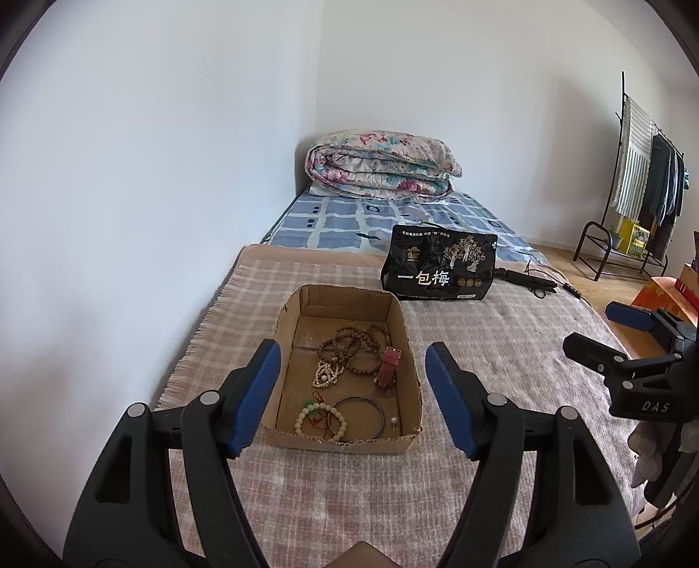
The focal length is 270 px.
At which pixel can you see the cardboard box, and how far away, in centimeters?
(280,332), 35.6 centimeters

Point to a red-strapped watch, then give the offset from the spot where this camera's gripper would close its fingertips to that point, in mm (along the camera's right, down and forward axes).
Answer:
[389, 365], offset (48, 77, 190)

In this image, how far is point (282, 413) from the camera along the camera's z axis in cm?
29.7

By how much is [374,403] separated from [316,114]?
1631 mm

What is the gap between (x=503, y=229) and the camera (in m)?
1.08

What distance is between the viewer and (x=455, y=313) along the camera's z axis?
504mm

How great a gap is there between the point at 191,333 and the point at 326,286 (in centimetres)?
26.1

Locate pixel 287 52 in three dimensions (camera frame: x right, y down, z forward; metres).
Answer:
(-0.230, -0.805, 0.705)

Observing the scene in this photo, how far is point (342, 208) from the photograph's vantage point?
1080 mm

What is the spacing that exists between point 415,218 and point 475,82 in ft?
3.92

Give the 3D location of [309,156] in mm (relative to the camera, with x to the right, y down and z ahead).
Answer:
(-181, -524, 1099)

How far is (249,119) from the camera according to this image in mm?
559

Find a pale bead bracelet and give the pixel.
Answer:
(319,418)

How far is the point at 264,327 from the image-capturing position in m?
0.44

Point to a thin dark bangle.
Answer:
[359, 414]

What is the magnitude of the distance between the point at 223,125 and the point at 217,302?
0.36 meters

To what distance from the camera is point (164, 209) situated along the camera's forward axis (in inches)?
12.51

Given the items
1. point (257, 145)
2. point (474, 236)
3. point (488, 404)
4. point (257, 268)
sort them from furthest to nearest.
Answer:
point (257, 145) > point (257, 268) > point (474, 236) > point (488, 404)

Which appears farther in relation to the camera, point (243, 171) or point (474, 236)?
point (243, 171)

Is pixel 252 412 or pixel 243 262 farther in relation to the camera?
pixel 243 262

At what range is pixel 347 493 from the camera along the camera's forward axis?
0.723 feet

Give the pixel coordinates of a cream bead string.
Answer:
[326,377]
